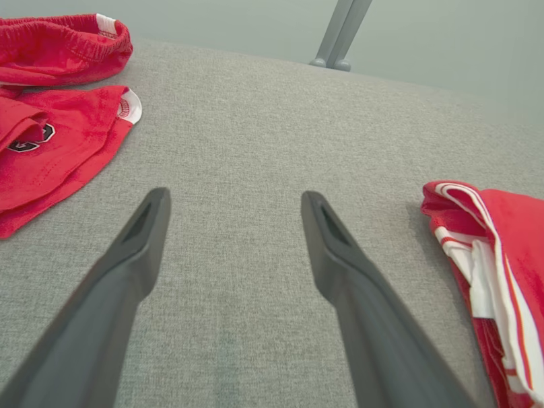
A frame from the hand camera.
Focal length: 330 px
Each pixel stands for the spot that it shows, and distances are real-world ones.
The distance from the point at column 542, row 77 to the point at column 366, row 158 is 81.2 centimetres.
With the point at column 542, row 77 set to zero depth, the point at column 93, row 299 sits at -75.9 centimetres.
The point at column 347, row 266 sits 8.5 centimetres from the camera.
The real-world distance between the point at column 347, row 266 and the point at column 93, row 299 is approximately 5.9 centimetres.
